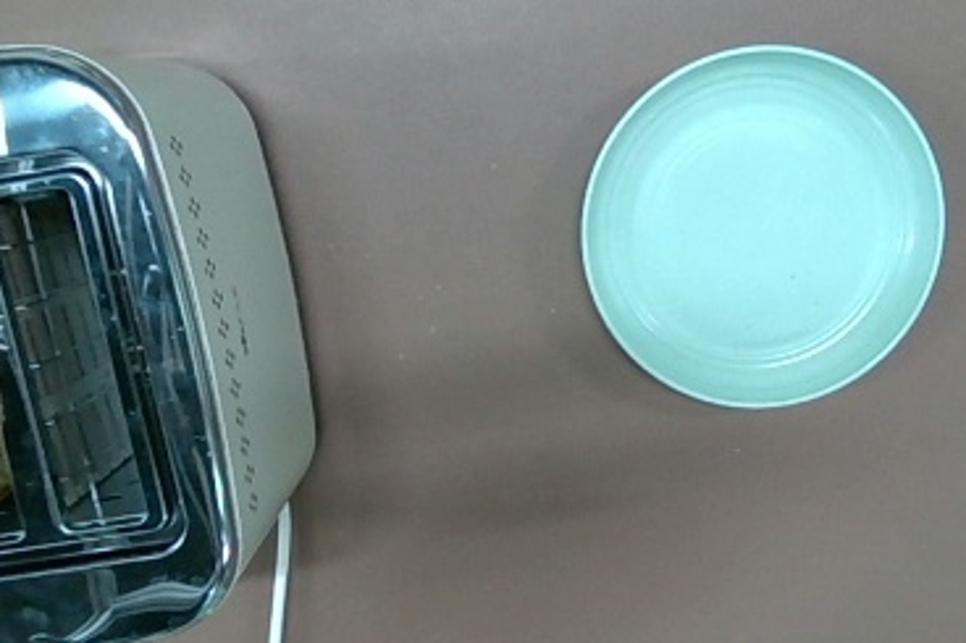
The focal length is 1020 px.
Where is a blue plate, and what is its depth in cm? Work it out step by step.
Location: (767, 198)
Edge pixels: (584, 227), (943, 227)
Apparent size = 943 − 584 = 359 px
Physical size ≈ 19.8 cm
Depth = focal length × physical size / apparent size = 1020 × 19.8 / 359 = 56.3 cm
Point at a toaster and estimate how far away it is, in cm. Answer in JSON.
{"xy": [95, 192], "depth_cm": 39.1}
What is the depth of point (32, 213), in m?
0.404
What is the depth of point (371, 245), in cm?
57.6
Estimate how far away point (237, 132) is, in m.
0.519
